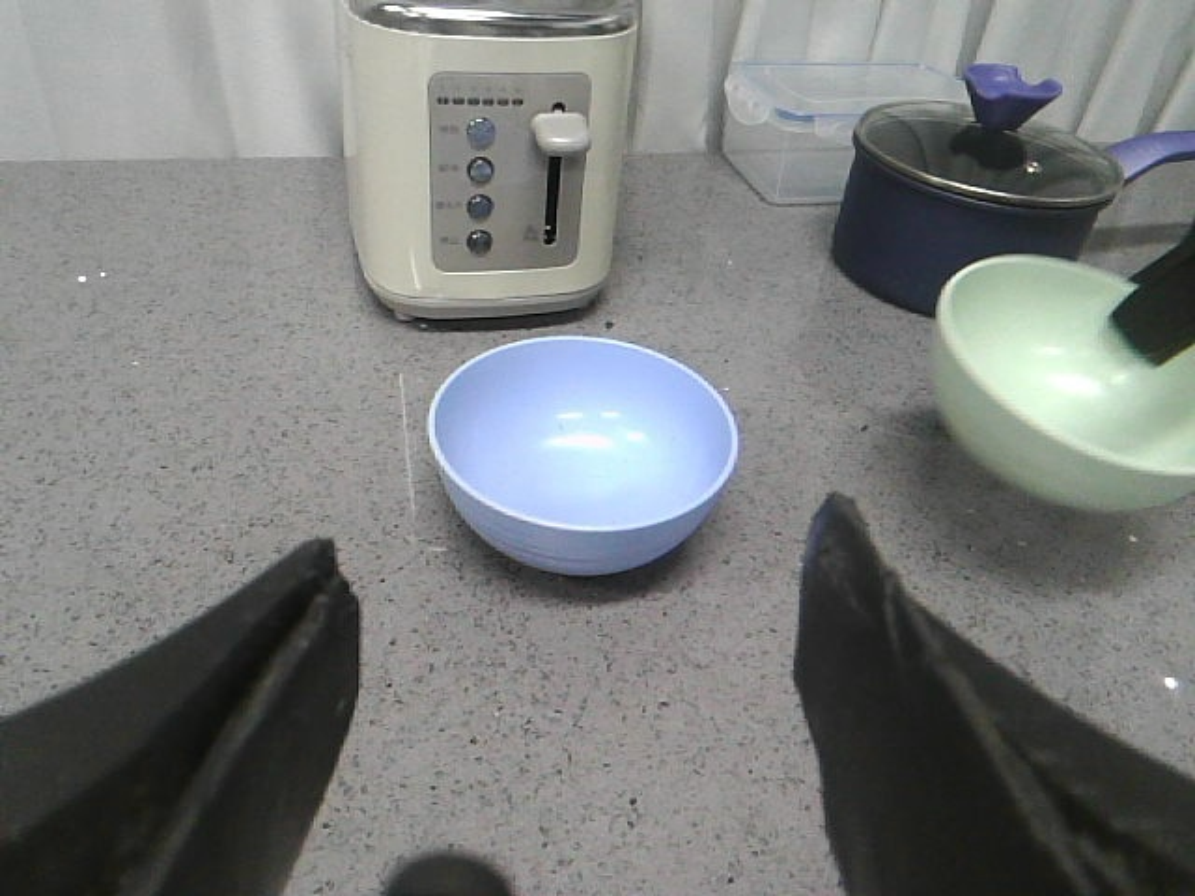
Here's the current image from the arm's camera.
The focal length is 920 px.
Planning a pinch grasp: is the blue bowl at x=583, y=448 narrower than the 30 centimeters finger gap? yep
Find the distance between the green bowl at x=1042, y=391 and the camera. 44.2 centimeters
